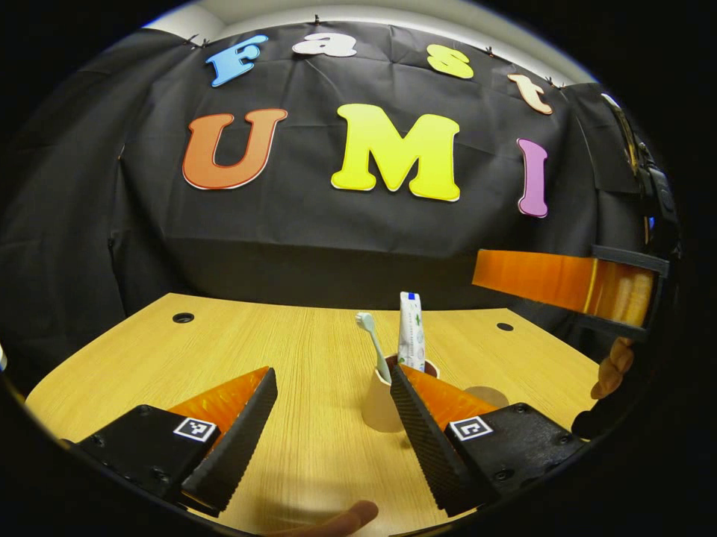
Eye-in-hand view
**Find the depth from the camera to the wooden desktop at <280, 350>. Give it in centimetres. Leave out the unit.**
39.1

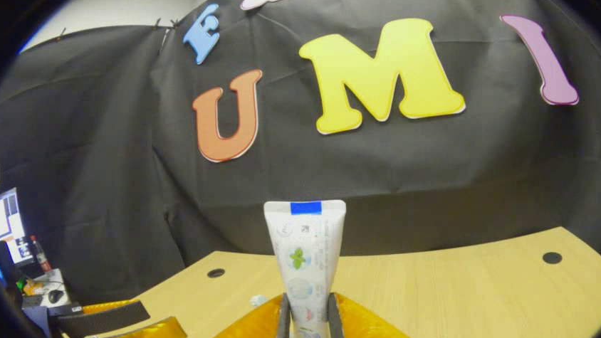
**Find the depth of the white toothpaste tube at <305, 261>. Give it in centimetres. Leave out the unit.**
10.2

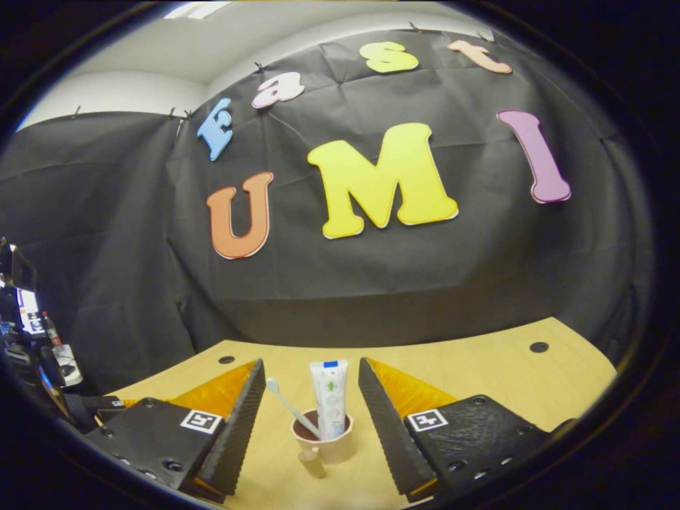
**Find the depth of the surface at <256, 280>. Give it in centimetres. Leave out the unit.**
68.7

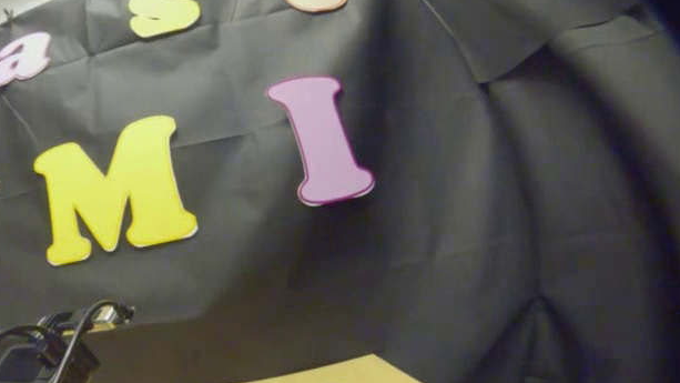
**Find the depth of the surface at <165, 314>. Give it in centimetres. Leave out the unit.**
58.5

